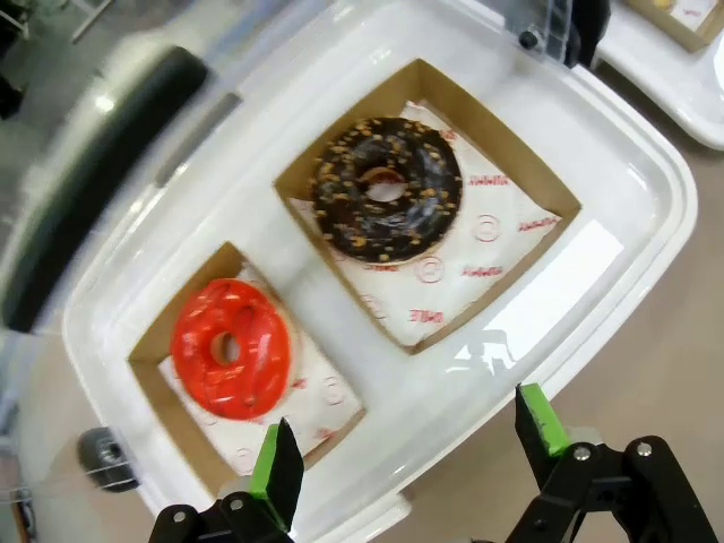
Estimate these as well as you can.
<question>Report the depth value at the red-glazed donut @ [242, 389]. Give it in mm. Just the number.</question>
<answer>241</answer>
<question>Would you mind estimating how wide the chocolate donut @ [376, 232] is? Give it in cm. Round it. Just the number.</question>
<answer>9</answer>
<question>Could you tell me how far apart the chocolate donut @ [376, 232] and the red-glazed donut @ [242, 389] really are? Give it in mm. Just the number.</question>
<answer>126</answer>
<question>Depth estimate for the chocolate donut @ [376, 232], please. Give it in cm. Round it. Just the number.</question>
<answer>23</answer>
